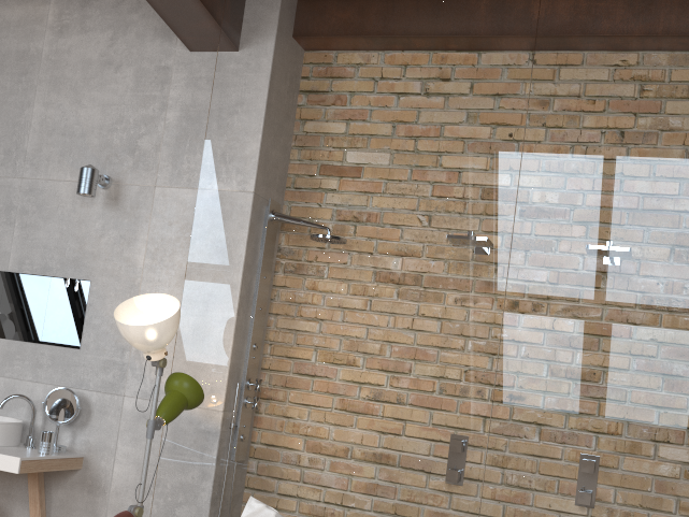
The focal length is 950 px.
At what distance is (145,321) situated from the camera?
3.80m

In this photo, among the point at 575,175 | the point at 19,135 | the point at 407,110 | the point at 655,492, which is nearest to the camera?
the point at 655,492

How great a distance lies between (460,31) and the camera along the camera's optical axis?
4038 mm

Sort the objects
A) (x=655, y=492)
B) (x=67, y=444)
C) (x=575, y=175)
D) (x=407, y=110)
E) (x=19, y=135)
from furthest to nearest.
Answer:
(x=19, y=135), (x=67, y=444), (x=407, y=110), (x=575, y=175), (x=655, y=492)

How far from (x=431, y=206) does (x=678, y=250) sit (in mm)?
951

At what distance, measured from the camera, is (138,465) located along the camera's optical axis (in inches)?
190

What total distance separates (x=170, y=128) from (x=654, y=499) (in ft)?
9.95

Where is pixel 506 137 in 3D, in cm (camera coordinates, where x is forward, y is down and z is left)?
(391, -48, -65)

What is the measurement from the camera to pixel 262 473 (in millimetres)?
3973

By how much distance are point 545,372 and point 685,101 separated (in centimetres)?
115

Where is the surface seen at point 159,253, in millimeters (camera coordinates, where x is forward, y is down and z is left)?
(4999, -29, 979)

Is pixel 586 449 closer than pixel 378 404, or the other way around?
pixel 586 449

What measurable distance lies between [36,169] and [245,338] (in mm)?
1990

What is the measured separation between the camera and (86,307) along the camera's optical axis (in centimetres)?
507

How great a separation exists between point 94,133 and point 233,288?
1640mm

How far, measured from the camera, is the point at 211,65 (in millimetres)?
5090

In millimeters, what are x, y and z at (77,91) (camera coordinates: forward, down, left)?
(5315, -939, 1501)

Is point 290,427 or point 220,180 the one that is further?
point 220,180

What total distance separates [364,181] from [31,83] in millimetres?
2428

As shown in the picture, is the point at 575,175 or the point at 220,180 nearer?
the point at 575,175

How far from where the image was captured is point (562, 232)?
3781 millimetres

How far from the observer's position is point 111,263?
200 inches

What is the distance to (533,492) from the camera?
3.65 m
